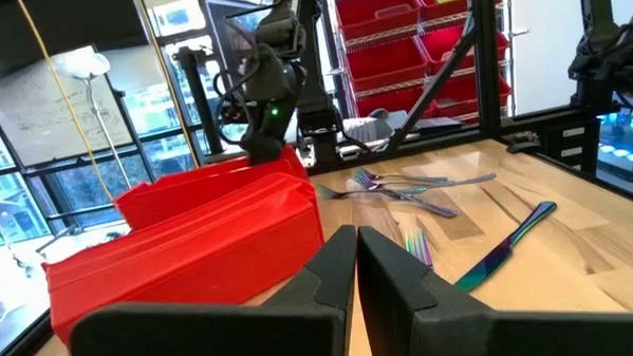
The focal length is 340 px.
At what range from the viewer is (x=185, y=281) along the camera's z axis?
0.34 m

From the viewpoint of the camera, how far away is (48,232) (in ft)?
12.01

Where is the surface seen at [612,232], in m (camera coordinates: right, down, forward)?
(0.326, 0.060, 0.364)

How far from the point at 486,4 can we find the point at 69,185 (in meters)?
4.07

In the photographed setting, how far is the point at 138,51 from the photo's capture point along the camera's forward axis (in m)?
3.22

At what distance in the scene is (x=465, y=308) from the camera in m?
0.06

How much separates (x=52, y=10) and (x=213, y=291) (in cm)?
381.9

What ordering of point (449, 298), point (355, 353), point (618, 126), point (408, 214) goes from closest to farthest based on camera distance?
point (449, 298) < point (355, 353) < point (408, 214) < point (618, 126)

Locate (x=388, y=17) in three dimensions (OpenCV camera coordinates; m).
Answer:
(0.597, -1.331, 2.827)

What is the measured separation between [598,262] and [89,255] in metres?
0.53

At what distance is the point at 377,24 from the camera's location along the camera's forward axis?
2853mm

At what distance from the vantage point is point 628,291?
0.29 metres

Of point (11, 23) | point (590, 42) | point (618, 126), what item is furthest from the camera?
point (11, 23)

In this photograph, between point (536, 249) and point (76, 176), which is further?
point (76, 176)

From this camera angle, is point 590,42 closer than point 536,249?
No

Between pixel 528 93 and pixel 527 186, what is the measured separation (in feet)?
10.47

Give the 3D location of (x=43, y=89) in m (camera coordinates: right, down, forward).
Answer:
(-2.609, -0.850, 3.316)

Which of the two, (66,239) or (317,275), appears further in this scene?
(66,239)

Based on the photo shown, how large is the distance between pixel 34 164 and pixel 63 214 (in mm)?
579

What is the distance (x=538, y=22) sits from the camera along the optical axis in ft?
9.52

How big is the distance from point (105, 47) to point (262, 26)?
3.35m

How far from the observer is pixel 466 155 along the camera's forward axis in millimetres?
705

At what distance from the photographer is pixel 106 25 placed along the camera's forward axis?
3.11m
